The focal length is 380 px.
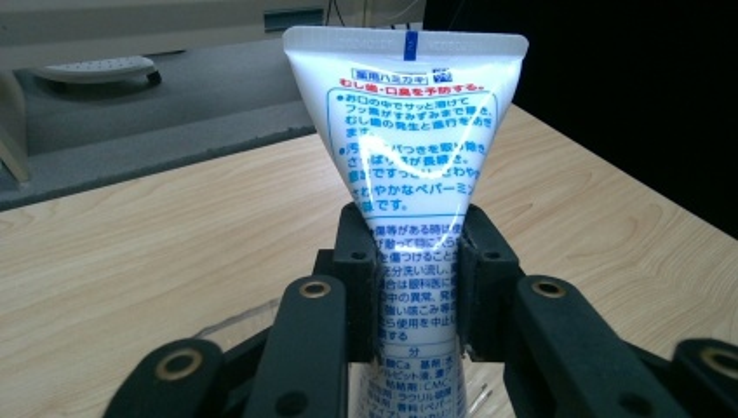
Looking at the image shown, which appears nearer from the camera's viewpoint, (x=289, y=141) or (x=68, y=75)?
(x=289, y=141)

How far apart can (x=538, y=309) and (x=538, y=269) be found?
0.795ft

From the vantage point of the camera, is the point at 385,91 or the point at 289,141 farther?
the point at 289,141

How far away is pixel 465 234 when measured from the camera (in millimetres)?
90

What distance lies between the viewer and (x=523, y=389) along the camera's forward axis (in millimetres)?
70

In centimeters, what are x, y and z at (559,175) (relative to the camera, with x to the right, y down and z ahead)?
(19.1, -3.4, 37.8)

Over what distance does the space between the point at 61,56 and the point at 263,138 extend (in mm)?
607

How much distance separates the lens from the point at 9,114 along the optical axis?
1.208 meters

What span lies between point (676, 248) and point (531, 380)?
1.110 ft

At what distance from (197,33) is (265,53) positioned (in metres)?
0.888

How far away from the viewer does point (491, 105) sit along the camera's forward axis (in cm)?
9.5

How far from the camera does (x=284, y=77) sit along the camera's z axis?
178.0cm

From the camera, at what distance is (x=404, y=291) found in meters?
0.088

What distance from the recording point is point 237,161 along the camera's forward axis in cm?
34.3

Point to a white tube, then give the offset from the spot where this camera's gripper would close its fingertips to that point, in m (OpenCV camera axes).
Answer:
(409,157), offset (0.000, -0.014, -0.020)

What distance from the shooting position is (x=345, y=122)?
0.093m

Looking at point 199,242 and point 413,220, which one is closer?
point 413,220

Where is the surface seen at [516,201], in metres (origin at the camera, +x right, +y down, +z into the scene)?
(0.133, -0.007, 0.341)
